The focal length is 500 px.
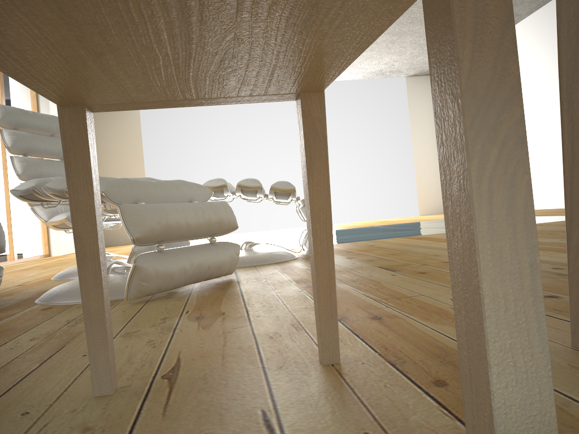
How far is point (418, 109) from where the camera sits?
8.78 meters

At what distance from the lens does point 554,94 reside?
5.98 metres

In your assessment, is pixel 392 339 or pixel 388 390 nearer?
pixel 388 390

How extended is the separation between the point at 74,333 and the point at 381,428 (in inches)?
33.7

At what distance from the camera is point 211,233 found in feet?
5.99

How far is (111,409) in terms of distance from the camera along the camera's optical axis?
0.63m

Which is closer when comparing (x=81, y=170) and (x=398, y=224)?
(x=81, y=170)

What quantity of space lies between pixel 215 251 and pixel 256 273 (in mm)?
270

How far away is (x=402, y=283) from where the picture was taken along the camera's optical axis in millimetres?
1416

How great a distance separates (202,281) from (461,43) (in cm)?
172

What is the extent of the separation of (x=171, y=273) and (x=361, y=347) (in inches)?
35.5

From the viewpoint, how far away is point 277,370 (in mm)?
722

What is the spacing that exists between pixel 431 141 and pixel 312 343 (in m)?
8.42

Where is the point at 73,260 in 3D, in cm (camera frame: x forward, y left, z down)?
(450, 194, 52)

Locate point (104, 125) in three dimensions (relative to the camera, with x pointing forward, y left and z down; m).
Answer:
(8.06, 2.98, -1.24)

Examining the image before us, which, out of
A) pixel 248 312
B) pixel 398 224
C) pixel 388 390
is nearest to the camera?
pixel 388 390

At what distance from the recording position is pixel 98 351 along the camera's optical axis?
67cm

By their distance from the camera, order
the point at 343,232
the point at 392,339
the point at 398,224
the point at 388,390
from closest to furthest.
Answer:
1. the point at 388,390
2. the point at 392,339
3. the point at 343,232
4. the point at 398,224

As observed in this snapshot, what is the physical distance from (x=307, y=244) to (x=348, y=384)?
1.85m

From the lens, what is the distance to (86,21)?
39cm

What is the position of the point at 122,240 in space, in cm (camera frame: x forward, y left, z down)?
(803, 267, 62)

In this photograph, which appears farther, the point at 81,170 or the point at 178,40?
the point at 81,170

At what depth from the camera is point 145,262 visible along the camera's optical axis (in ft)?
4.91
